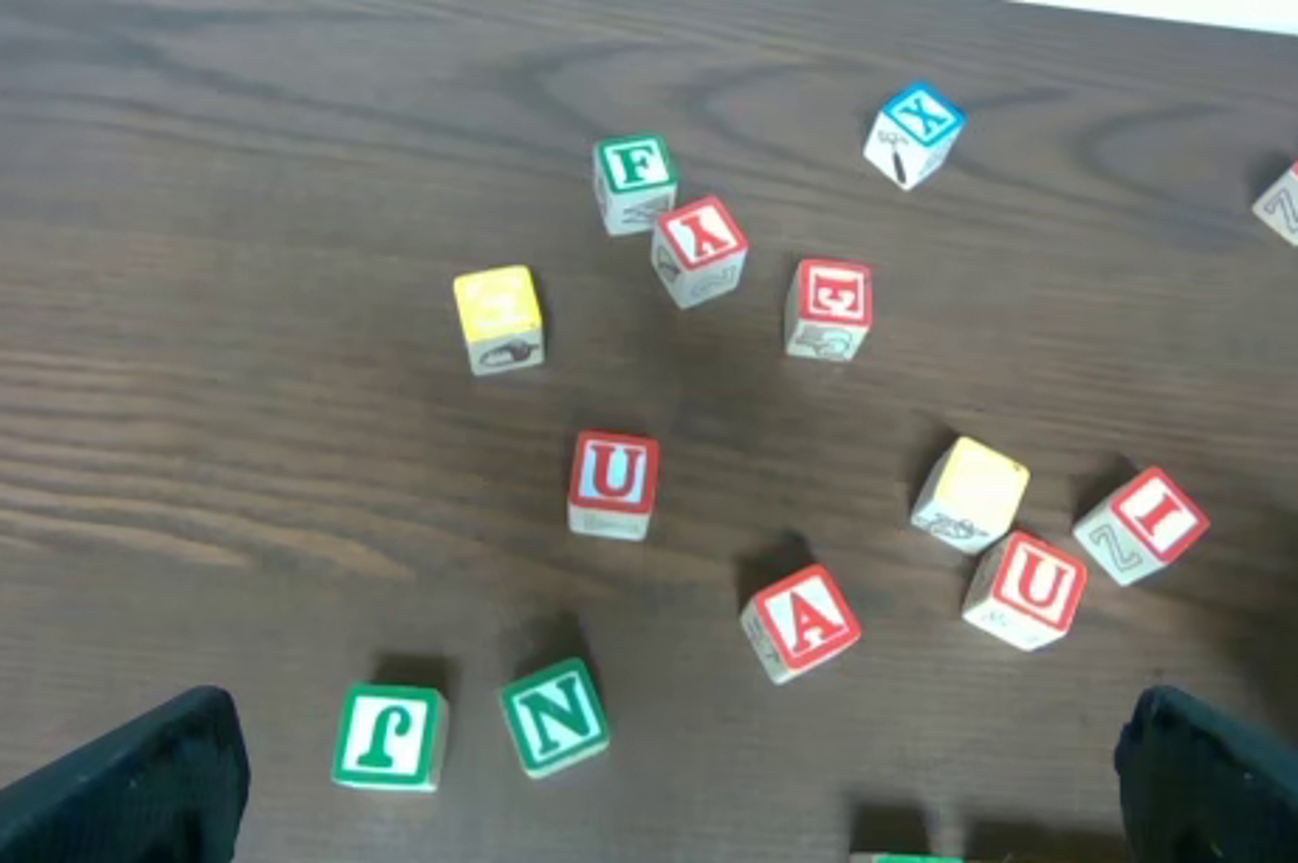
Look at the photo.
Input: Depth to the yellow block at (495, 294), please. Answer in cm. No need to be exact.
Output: 36 cm.
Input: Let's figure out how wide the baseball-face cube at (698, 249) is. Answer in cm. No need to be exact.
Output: 4 cm.
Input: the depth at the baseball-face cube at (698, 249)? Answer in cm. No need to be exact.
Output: 38 cm.
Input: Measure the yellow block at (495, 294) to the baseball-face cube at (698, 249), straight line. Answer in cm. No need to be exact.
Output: 9 cm.
